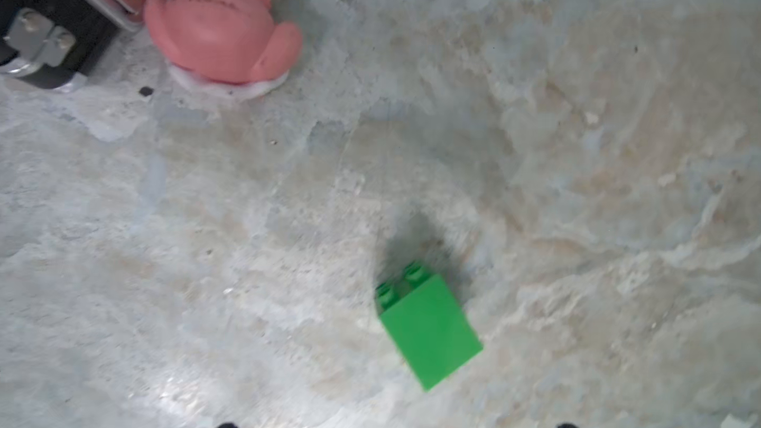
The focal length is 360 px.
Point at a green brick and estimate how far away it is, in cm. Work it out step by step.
Pixel: (427, 332)
Opposite edges: (394, 343), (458, 302)
Size in pixels = √((458 − 394)² + (343 − 302)²) = 76 px
Actual size ≈ 3.2 cm
Distance from the camera = focal length × actual size ÷ size in pixels = 360 × 3.2 ÷ 76 = 15.2 cm
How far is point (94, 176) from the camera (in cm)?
16.4
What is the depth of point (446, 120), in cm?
18.1
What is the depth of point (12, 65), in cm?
12.3
